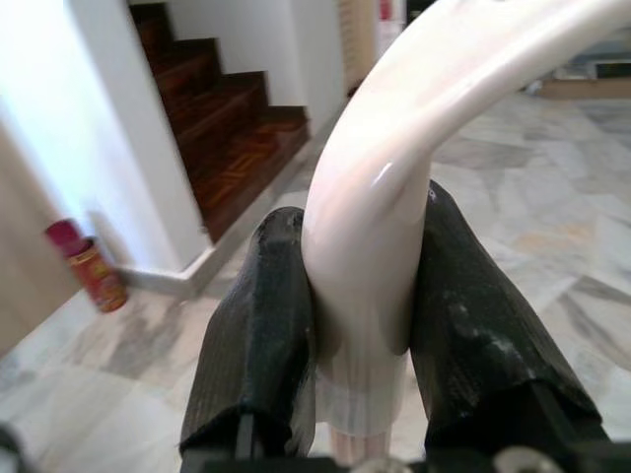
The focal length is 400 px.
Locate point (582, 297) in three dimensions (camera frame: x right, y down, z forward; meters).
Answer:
(0.664, 0.174, 1.003)

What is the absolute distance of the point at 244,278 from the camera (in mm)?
65

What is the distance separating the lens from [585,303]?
0.988 meters

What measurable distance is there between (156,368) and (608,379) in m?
1.037

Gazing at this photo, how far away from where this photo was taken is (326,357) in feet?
0.254

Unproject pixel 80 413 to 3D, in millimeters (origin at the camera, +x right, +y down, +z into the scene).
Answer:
(-559, 434, 924)

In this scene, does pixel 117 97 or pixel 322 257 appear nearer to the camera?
pixel 322 257

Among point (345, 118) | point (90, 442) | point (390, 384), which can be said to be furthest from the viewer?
point (90, 442)

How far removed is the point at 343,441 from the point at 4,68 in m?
1.187

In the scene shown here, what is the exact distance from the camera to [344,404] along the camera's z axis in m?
0.091

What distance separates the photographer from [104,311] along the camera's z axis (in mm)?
1209

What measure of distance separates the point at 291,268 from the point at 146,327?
1.204 metres

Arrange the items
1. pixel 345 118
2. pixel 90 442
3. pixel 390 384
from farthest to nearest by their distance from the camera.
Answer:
pixel 90 442, pixel 390 384, pixel 345 118

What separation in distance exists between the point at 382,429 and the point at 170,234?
106.7 cm

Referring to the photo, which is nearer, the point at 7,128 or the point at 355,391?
the point at 355,391

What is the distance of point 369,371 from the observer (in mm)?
80

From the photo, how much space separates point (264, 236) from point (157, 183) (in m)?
1.030

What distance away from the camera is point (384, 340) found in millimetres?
73

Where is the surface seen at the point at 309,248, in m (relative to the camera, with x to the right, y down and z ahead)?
(-0.002, 0.003, 0.065)

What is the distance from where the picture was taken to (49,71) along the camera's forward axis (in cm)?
88.5

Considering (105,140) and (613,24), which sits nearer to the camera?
(613,24)

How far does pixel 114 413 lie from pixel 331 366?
1039 millimetres

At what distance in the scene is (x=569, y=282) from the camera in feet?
3.434
